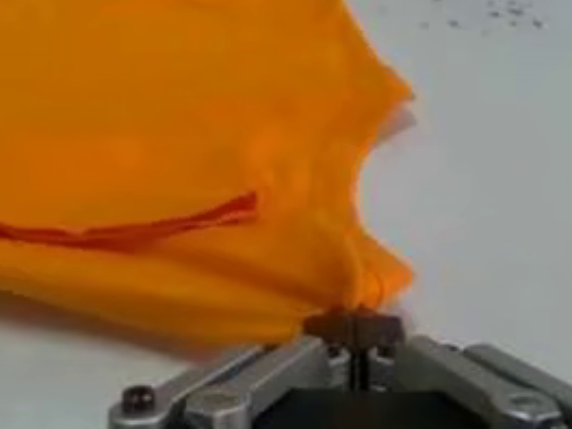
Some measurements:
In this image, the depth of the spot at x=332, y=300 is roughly 10 in.
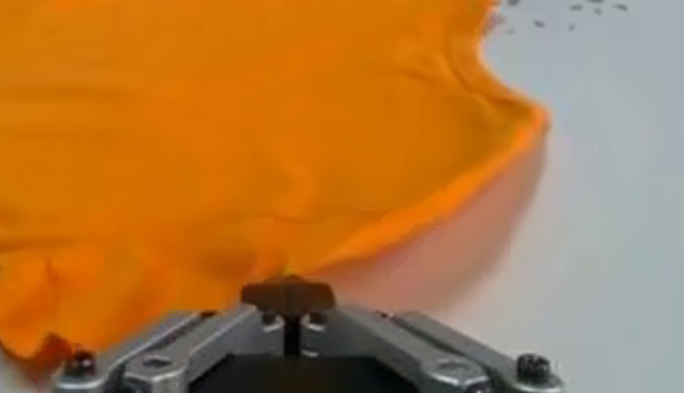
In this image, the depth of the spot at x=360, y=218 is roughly 12 in.
